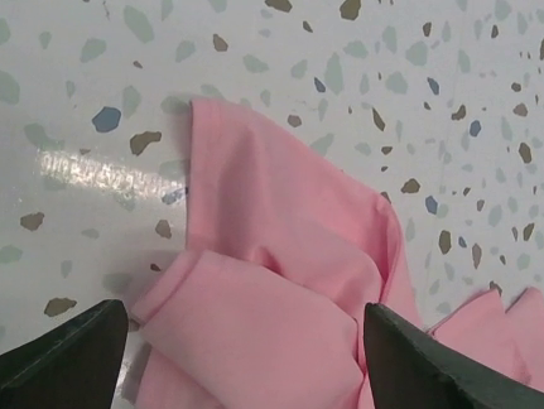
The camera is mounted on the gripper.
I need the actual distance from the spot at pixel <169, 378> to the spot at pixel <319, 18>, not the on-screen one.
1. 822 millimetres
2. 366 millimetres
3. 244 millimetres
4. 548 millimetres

3

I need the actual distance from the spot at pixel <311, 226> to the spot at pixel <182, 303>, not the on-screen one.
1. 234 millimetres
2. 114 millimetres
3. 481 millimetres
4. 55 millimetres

2

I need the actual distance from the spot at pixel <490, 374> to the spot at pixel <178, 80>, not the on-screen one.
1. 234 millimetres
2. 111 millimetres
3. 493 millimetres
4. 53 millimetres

1

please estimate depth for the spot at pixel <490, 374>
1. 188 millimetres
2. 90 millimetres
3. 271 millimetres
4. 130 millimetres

2

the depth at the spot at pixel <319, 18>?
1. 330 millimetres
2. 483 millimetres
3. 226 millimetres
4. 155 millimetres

1

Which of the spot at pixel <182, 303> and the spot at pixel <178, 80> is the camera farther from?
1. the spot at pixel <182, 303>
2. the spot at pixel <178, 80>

2

